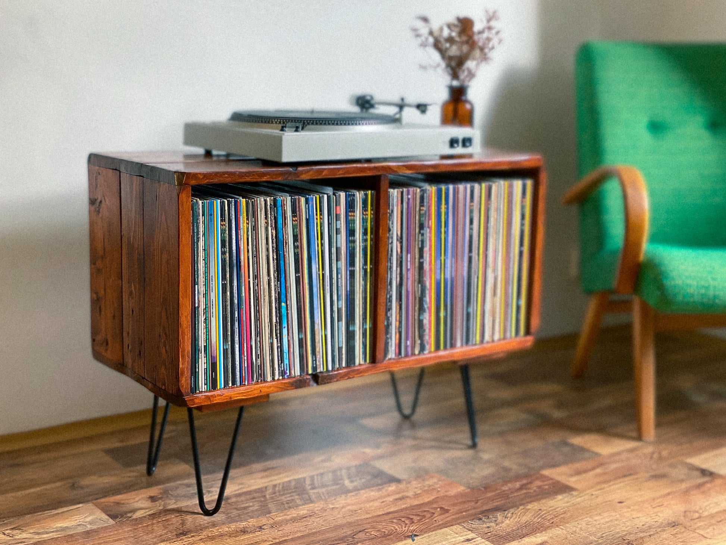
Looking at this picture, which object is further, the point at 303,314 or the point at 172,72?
the point at 172,72

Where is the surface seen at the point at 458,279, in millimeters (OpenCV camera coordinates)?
(185, 14, 1695)

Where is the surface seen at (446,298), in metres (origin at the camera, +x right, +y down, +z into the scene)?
(0.16, 0.05, 1.69)

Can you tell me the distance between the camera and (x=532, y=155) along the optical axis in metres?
1.79

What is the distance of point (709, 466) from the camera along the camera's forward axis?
1.77m

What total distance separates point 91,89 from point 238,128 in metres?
0.43

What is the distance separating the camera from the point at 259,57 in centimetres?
199

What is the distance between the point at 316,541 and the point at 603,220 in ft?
3.64

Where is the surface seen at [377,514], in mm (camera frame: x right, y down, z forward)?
(25, 426, 1535)

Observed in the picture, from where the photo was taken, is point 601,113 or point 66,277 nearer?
point 66,277

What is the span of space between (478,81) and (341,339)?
1.04 meters

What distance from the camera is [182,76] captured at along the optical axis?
1.90m

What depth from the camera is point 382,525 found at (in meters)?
1.49

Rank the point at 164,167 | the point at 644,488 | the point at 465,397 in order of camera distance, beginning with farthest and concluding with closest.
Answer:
1. the point at 465,397
2. the point at 644,488
3. the point at 164,167

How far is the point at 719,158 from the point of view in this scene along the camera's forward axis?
2.28 m

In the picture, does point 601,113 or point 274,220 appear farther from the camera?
point 601,113

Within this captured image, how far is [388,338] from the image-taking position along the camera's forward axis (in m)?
1.64

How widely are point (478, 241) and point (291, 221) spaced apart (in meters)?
0.42

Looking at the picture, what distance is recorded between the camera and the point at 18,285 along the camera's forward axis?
5.85 feet

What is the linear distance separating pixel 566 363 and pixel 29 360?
56.4 inches

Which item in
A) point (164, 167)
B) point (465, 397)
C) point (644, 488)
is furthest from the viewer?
point (465, 397)

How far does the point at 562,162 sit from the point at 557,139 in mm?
71

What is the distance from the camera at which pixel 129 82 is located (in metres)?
1.84
